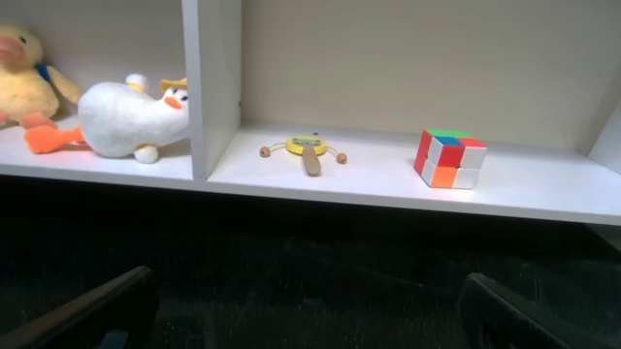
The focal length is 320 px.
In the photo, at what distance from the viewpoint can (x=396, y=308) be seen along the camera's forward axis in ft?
0.99

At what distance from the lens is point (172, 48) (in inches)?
16.20

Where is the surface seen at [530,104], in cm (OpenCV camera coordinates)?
(32.9, -10.9, 46.8)

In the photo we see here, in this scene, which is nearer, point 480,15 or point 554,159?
point 480,15

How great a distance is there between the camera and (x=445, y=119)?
47.8 cm

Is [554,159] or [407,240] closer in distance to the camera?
[407,240]

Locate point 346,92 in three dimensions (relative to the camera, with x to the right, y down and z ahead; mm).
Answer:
(55, -123, 459)

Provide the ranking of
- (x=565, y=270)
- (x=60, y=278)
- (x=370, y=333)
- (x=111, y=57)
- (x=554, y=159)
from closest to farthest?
(x=370, y=333) → (x=60, y=278) → (x=565, y=270) → (x=111, y=57) → (x=554, y=159)

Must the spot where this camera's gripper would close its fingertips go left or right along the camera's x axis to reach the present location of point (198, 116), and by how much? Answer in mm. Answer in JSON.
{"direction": "left", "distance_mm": 97}

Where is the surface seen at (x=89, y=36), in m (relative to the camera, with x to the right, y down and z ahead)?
(-0.281, -0.181, 0.404)

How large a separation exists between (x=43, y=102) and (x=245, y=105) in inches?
9.53

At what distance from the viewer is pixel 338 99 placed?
18.26 inches

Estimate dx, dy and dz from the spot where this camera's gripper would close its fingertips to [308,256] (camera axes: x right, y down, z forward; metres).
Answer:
(-0.001, 0.058, 0.259)

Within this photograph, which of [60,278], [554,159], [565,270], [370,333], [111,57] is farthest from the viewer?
[554,159]

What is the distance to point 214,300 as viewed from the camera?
294 mm

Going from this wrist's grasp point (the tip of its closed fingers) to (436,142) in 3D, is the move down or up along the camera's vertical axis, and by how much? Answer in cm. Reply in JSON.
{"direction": "up", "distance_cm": 6.6}

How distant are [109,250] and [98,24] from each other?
0.931ft

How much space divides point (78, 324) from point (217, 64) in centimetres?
29.1

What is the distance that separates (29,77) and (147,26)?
145 mm

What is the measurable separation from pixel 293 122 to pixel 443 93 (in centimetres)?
22.4

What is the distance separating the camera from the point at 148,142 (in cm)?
31.4

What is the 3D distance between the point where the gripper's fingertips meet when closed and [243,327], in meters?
0.20

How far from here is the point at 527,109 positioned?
47.1 centimetres

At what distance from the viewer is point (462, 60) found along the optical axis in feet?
1.45

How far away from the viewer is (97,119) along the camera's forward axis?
299mm

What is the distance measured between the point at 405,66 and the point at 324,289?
320 millimetres

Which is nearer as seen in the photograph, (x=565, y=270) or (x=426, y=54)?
(x=565, y=270)
